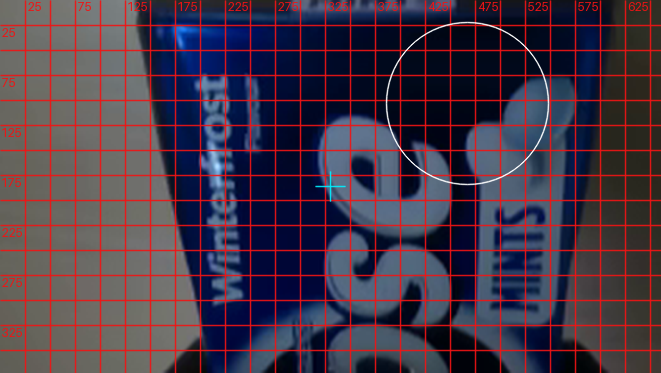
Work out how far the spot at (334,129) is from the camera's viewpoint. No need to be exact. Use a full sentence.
Measured from the camera, the spot at (334,129) is 7 centimetres away.
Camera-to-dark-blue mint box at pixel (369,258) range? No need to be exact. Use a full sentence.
The camera sees the dark-blue mint box at pixel (369,258) at a depth of 7 centimetres.
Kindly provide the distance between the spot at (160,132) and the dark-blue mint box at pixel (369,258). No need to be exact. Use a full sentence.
The real-world distance between the spot at (160,132) and the dark-blue mint box at pixel (369,258) is approximately 2 centimetres.
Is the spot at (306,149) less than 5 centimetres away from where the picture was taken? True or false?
false
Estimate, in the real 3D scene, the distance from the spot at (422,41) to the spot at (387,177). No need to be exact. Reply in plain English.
Straight-line distance, the spot at (422,41) to the spot at (387,177): 1 centimetre.
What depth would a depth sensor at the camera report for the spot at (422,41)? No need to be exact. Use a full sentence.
The camera is separated from the spot at (422,41) by 6 centimetres.
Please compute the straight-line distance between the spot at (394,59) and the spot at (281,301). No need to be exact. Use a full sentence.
The estimated distance from the spot at (281,301) to the spot at (394,59) is 2 centimetres.
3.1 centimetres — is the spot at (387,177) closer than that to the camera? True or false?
false
